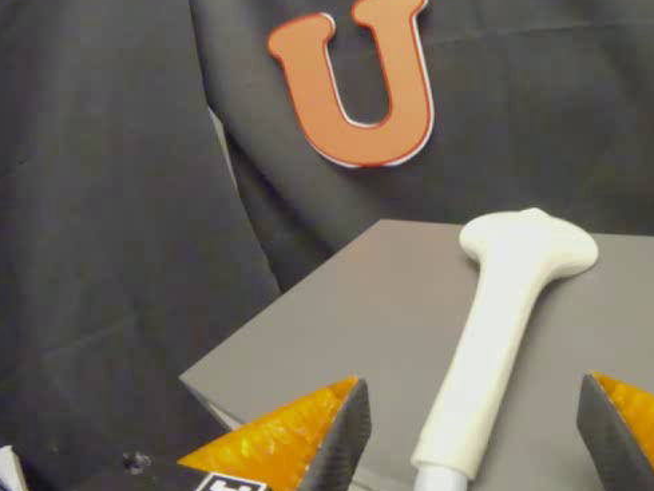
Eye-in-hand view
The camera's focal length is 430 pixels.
**Question:** How far is the white garment steamer at (492, 331) from where the picture was taken? Answer in a sentence.
**Answer:** From the lens, the white garment steamer at (492, 331) is about 21.6 cm away.

**Question:** Camera distance of pixel (244, 198)? Answer in a sentence.
**Answer:** The depth at pixel (244, 198) is 88.0 cm.

**Question:** How much distance separates the camera from pixel (376, 237)? Answer in a sentence.
**Answer:** The range from the camera to pixel (376, 237) is 44.5 cm.

**Question:** Using depth, how far is the white garment steamer at (492, 331) from pixel (651, 135)? Answer in a sentence.
**Answer:** The Euclidean distance from the white garment steamer at (492, 331) to pixel (651, 135) measures 41.2 cm.

**Question:** which is deeper pixel (139, 119) or pixel (623, 372)
Answer in a sentence.
**Answer:** Comparing pixel (139, 119) with pixel (623, 372), the object at greater depth is pixel (139, 119).

